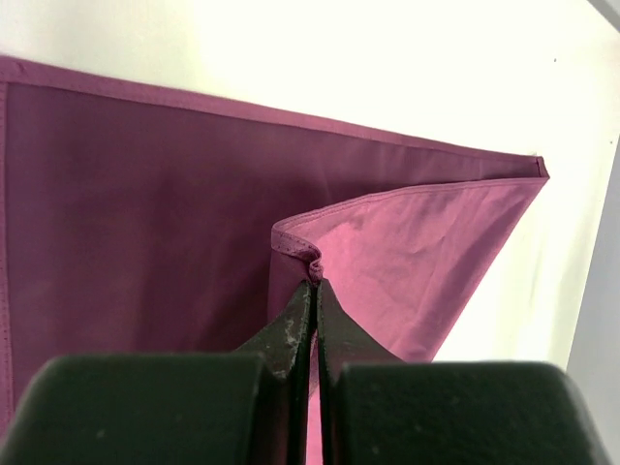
The distance between the lens and pixel (336, 338) is 8.6 cm.
Pixel (174, 198) has a depth from the camera of 19.3 cm.
Relative to the camera, pixel (7, 225) sits at a depth of 15.3 cm.
